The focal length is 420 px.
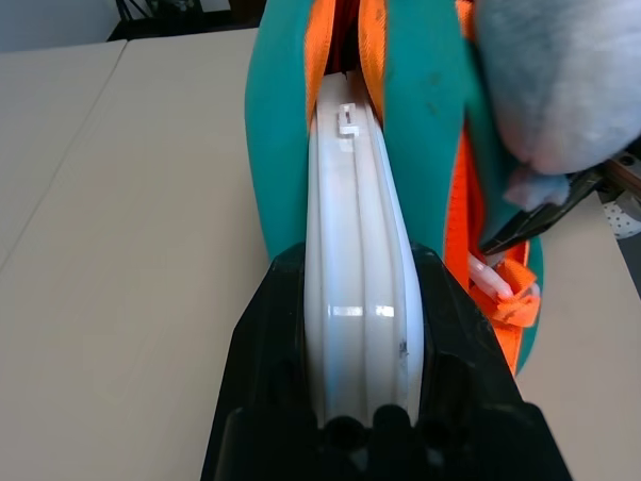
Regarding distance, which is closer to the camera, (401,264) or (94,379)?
(401,264)

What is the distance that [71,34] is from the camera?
6.246ft

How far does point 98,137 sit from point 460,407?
0.558m

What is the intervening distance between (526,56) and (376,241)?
0.083 meters

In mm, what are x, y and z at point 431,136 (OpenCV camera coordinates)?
(38, -35, 142)

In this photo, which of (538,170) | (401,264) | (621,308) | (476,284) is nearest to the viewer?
(401,264)

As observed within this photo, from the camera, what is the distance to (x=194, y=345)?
34.6cm

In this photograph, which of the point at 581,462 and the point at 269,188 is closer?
the point at 269,188

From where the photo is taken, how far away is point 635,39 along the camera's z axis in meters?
0.117

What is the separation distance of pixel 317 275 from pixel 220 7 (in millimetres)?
2434

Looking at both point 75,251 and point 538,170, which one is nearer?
point 538,170

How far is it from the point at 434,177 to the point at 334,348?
0.085m

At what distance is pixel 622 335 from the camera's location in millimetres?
320

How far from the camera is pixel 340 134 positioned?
12.7 centimetres

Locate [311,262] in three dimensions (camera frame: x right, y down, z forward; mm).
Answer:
(-2, 5, 96)

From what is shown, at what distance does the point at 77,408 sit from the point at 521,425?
357 mm

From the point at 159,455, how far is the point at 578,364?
315mm

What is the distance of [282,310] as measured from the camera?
8.9 cm

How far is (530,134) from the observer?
0.143 metres

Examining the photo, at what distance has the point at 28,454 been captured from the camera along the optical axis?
30.8 centimetres

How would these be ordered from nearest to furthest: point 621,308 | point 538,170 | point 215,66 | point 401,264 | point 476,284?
point 401,264 → point 538,170 → point 476,284 → point 621,308 → point 215,66

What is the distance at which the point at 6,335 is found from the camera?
368mm

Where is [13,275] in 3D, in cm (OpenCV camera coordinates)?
(-29.7, 3.4, 40.6)
